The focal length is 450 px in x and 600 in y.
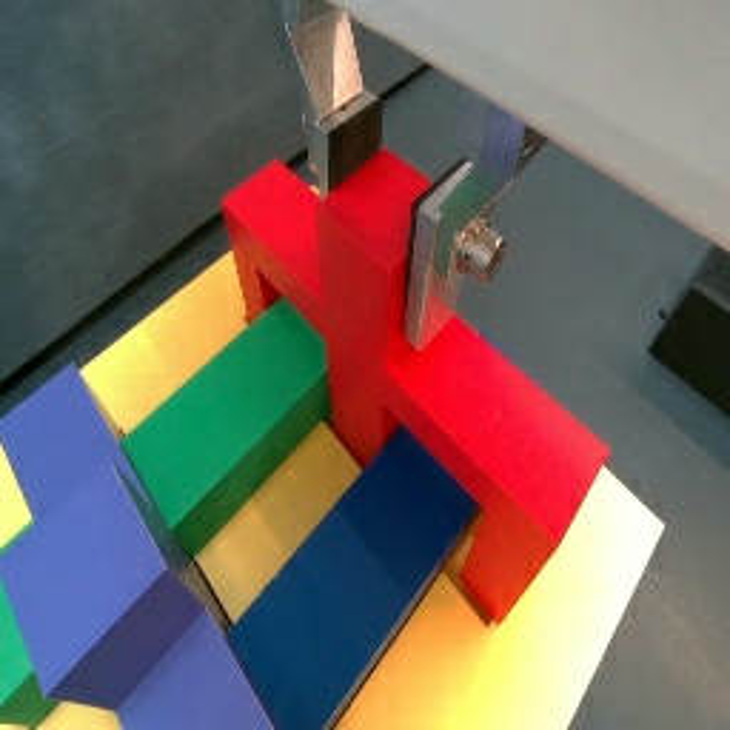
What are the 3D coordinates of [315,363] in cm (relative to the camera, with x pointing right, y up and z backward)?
(-1.7, 0.1, -18.8)

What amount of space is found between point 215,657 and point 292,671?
25mm

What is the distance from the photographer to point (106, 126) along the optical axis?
0.292 metres

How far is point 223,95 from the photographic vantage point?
33.1cm

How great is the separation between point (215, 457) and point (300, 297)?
0.184ft

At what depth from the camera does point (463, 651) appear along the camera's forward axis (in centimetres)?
16.7

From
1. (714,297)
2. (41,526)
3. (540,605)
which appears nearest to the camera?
(41,526)

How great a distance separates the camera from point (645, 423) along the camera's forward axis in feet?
0.893

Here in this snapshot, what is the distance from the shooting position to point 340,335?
0.155 m

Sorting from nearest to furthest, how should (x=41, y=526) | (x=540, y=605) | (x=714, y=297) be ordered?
(x=41, y=526)
(x=540, y=605)
(x=714, y=297)

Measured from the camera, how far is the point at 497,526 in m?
0.136

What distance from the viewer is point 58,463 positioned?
15.1cm

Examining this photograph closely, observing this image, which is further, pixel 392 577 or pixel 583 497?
pixel 392 577

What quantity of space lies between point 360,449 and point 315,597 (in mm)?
60

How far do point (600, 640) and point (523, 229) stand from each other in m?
0.239

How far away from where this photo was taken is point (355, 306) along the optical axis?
0.139 meters

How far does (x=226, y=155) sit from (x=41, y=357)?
0.164 meters

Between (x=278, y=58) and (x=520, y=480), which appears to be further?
(x=278, y=58)

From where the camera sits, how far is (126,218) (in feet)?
0.988

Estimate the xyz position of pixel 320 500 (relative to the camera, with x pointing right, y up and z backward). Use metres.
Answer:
(-0.015, -0.042, -0.191)

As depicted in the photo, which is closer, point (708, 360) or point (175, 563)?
point (175, 563)

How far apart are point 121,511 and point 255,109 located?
0.294 meters

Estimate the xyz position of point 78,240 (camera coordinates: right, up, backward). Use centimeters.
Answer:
(-18.0, 6.2, -28.7)
